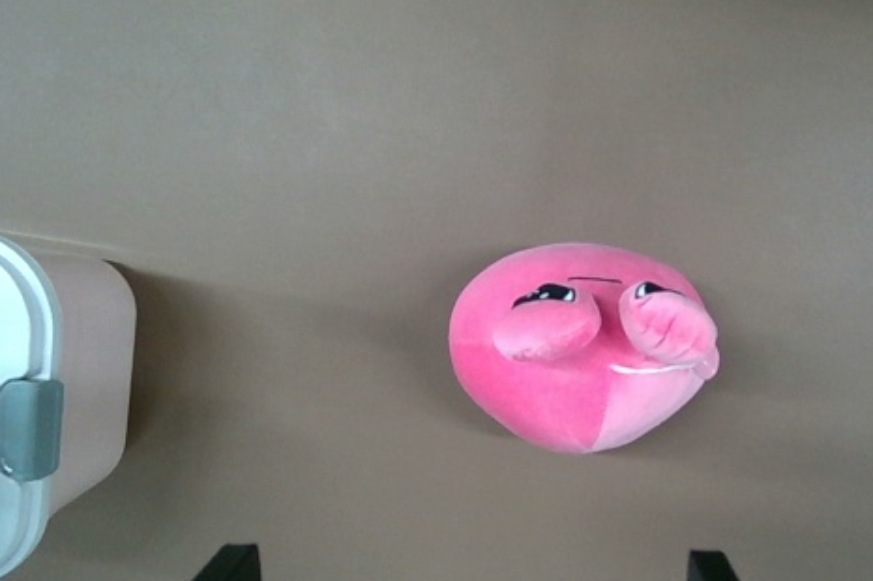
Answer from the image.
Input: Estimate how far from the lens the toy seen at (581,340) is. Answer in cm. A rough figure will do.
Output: 40
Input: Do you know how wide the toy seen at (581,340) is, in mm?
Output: 166
